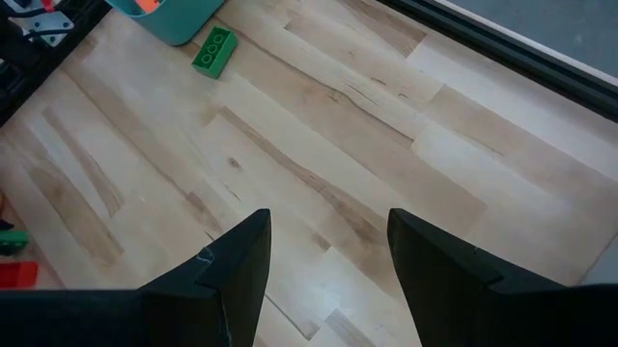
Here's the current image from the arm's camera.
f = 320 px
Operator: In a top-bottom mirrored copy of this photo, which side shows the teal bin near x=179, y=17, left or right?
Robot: left
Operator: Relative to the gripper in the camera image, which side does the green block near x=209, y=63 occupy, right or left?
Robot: left
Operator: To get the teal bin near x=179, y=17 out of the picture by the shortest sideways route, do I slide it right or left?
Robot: left
